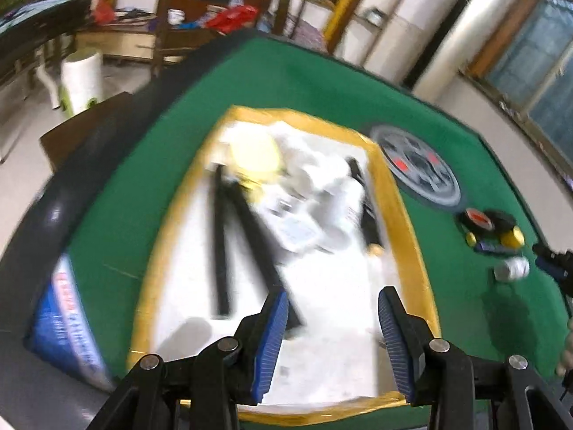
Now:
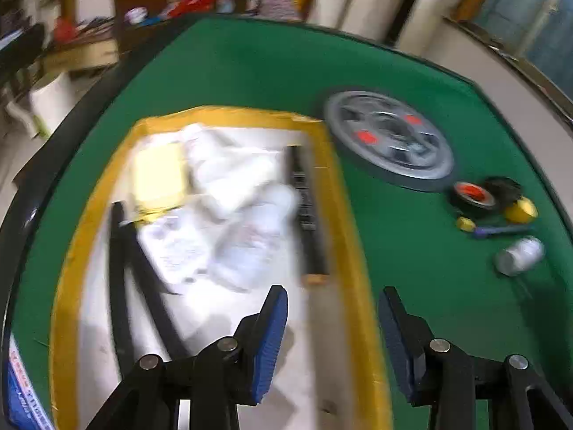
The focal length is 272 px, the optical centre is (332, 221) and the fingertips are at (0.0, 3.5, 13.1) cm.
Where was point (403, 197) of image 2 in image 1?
[426, 212]
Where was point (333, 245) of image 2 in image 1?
[388, 231]
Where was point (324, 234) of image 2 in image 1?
[380, 222]
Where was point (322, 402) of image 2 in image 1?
[379, 340]
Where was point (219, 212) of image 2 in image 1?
[303, 191]
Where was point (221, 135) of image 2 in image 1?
[302, 136]
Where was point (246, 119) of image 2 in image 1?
[322, 129]
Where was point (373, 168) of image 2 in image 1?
[406, 187]
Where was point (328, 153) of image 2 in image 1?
[383, 167]
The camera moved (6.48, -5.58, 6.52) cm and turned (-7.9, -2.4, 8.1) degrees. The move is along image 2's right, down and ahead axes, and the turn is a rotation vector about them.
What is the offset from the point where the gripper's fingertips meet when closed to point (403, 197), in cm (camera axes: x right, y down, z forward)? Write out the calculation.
Match in image 1: (426, 212)
Lens distortion: small
Without the rotation = (426, 212) rotated by (7.9, 2.4, -8.1) degrees = (436, 159)
Shift in y = 159 - 197 = -38 px
Pixels from centre = 159 - 221 = -62 px
Depth = (focal length · move down - pixels from centre · move ahead) / shift = (272 · (-5.58) - (-62) · 6.52) / (-38) = (-1517.76 - (-404.24)) / (-38) = -1113.52 / (-38) = 29.3 cm
Right of the camera ≈ 7.8 cm
Down from the camera ≈ -2.7 cm
Offset = (right, down, depth) - fingertips = (7.8, -2.7, 29.3) - (0.0, 3.5, 13.1) = (7.8, -6.2, 16.2) cm
Would the fingertips close on that exact spot? no
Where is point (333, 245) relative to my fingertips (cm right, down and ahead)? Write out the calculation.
Match in image 1: (388, 231)
Lens distortion: small
Without the rotation = (388, 231) rotated by (7.9, 2.4, -8.1) degrees = (399, 184)
Shift in x = 399 - 333 = 66 px
Pixels from centre = 399 - 332 = 67 px
Depth = (focal length · move right - pixels from centre · move ahead) / shift = (272 · 6.48 - 67 · 6.52) / 66 = (1762.56 - 436.84) / 66 = 1325.72 / 66 = 20.1 cm
Right of the camera = (x - centre x) · depth / focal length = (333 - 332) · 20.1 / 272 = 0.1 cm
Down from the camera = (y - centre y) · depth / focal length = (245 - 221) · 20.1 / 272 = 1.8 cm
Offset = (right, down, depth) - fingertips = (0.1, 1.8, 20.1) - (0.0, 3.5, 13.1) = (0.1, -1.7, 7.0) cm
Would the fingertips close on that exact spot? no
